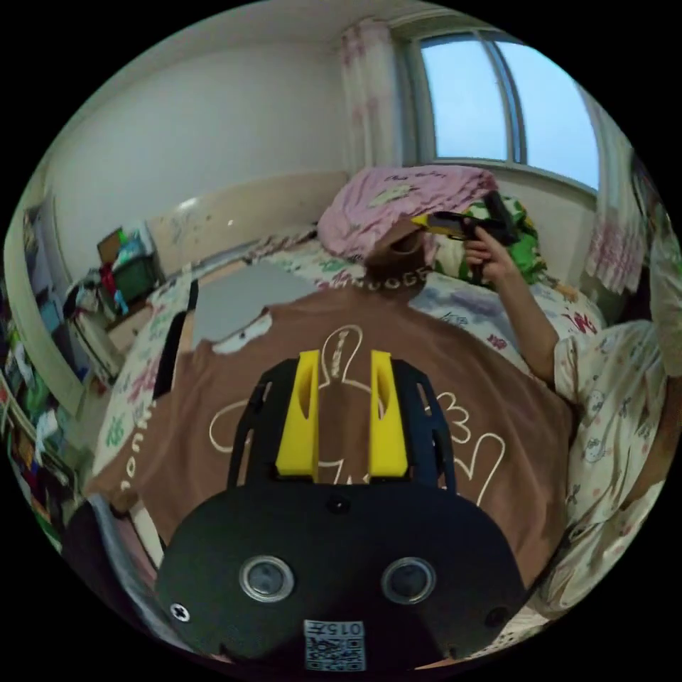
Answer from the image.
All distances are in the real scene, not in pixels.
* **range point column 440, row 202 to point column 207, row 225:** 180.7 cm
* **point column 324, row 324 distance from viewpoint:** 45.2 cm
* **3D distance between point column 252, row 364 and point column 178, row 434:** 19.8 cm
